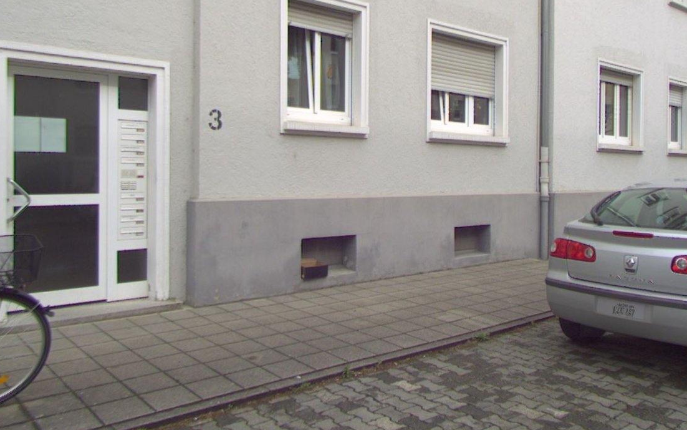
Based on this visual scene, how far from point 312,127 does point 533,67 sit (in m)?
4.65

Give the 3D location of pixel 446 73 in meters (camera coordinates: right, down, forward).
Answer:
(1.48, -1.94, 8.73)

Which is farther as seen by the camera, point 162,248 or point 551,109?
point 551,109

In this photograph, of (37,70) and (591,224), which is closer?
(591,224)

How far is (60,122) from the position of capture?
18.6ft

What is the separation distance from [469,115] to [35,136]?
594 cm

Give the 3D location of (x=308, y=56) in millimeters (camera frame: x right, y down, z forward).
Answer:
(-418, -1834, 7357)

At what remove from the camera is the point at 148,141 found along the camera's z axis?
6179 mm

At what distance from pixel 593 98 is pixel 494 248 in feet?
11.6

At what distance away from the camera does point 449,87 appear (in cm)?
878

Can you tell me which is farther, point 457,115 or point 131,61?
point 457,115

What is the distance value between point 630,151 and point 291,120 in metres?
7.73

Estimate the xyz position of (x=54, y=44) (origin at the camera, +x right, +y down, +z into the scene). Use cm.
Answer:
(-254, -144, 541)

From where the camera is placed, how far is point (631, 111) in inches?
483

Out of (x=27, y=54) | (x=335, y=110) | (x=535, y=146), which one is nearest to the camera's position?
(x=27, y=54)

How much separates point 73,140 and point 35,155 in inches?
13.3

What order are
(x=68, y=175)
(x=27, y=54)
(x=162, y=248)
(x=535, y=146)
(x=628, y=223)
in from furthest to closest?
(x=535, y=146), (x=162, y=248), (x=68, y=175), (x=27, y=54), (x=628, y=223)

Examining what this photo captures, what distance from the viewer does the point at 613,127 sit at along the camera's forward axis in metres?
11.7

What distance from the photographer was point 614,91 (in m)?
11.7

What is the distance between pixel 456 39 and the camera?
885 cm

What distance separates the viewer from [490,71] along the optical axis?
940 cm

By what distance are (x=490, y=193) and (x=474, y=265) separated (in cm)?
109

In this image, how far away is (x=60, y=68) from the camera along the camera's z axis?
5.62 m
